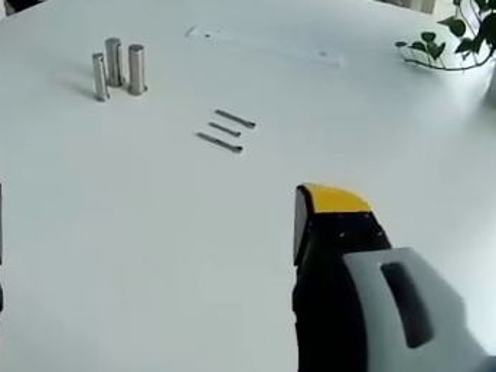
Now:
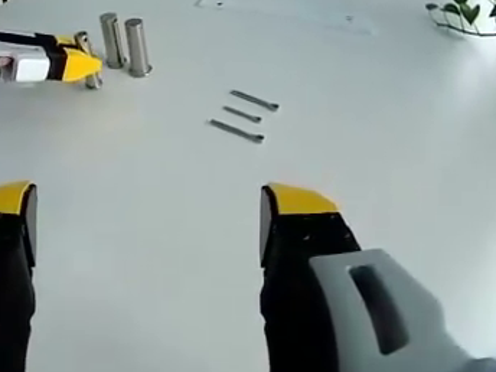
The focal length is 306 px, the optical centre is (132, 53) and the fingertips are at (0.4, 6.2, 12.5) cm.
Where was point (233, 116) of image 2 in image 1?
[217, 131]
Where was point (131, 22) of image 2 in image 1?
[134, 47]
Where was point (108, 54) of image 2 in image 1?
[110, 73]
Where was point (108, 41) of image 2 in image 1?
[111, 62]
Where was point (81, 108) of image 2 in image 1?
[86, 118]
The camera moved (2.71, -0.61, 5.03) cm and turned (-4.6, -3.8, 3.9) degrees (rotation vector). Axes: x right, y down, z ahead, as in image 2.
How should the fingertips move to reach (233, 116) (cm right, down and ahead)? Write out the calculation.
Same point in image 1: (217, 131)
Lens distortion: small
With the camera's turn undone = (217, 131) rotated by (4.6, 3.8, -3.9) degrees = (242, 100)
Parallax in y = 100 − 116 = -16 px
Pixels from centre = 100 − 53 = 47 px
Depth = (focal length × move down − pixels from centre × move ahead) ÷ parallax = (306 × (-0.61) − 47 × 5.03) ÷ (-16) = (-186.66 − 236.41) ÷ (-16) = -423.07 ÷ (-16) = 26.4 cm
Right of the camera ≈ 9.2 cm
Down from the camera ≈ 5.8 cm
From the fingertips = (right, down, depth) − fingertips = (9.2, 5.8, 26.4) − (0.4, 6.2, 12.5) = (8.8, -0.4, 13.9) cm
Would closing now pinch that exact spot? no
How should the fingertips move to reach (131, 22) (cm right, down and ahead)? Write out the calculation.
Same point in image 1: (134, 47)
Lens distortion: small
With the camera's turn undone = (134, 47) rotated by (4.6, 3.8, -3.9) degrees = (153, 21)
Parallax in x = 153 − 131 = 22 px
Pixels from centre = 153 − 132 = 21 px
Depth = (focal length × move right − pixels from centre × move ahead) ÷ parallax = (306 × 2.71 − 21 × 5.03) ÷ 22 = (829.26 − 105.63) ÷ 22 = 723.63 ÷ 22 = 32.9 cm
Right of the camera = (x − centre x) × depth ÷ focal length = (131 − 132) × 32.9 ÷ 306 = -0.1 cm
Down from the camera = (y − centre y) × depth ÷ focal length = (22 − 53) × 32.9 ÷ 306 = -3.3 cm
From the fingertips = (right, down, depth) − fingertips = (-0.1, -3.3, 32.9) − (0.4, 6.2, 12.5) = (-0.5, -9.5, 20.4) cm
Would closing now pinch that exact spot? no
